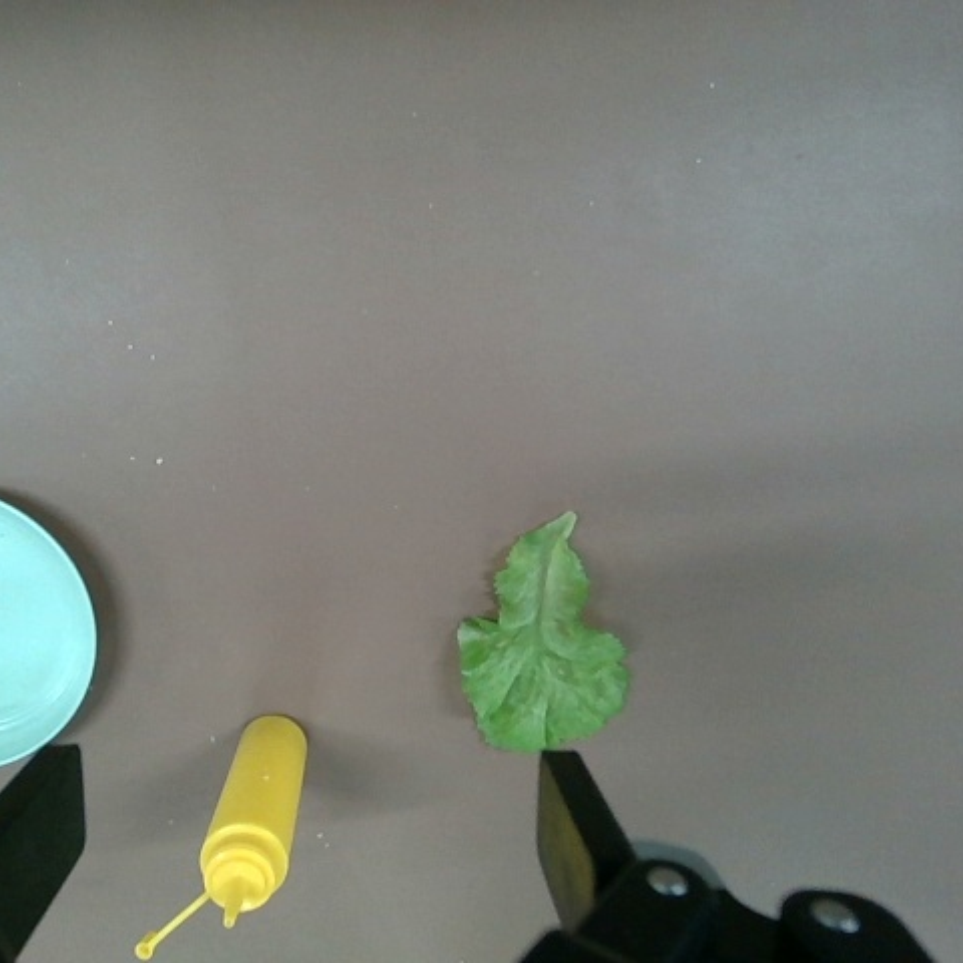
If you packed items into a bag while scanning the picture left to right, would the yellow squeeze bottle at 247,847 go in after the lettuce leaf?
Answer:
No
Turning the photo 90 degrees so its left edge becomes the bottom, would the yellow squeeze bottle at 247,847 be above or below the gripper?
Answer:
Below
